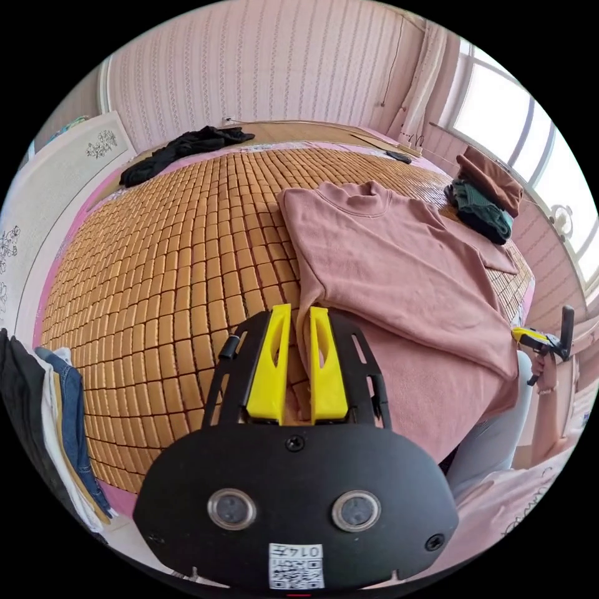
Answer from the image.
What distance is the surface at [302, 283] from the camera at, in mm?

roughly 211 millimeters

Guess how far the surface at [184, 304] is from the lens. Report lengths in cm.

roughly 21.1 centimeters

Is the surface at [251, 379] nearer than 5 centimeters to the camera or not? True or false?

false

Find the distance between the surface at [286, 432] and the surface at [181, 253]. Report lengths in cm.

roughly 31.4 centimeters

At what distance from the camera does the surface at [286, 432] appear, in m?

roughly 0.048 meters

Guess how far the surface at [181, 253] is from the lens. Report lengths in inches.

roughly 9.9 inches

